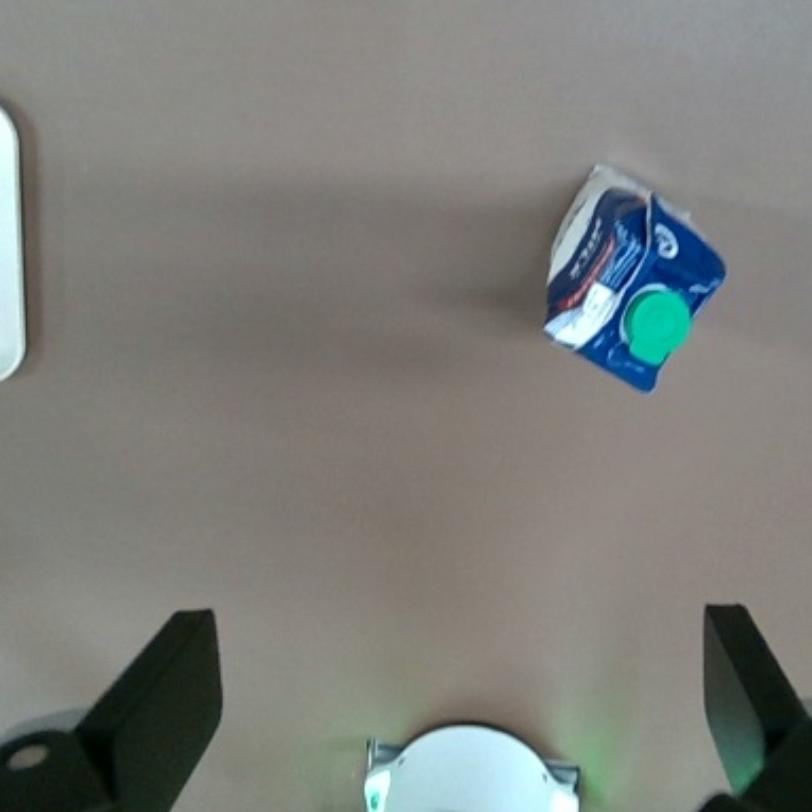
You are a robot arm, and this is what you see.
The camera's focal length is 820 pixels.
The Euclidean distance from the gripper fingertips to the green cap is 248 millimeters.
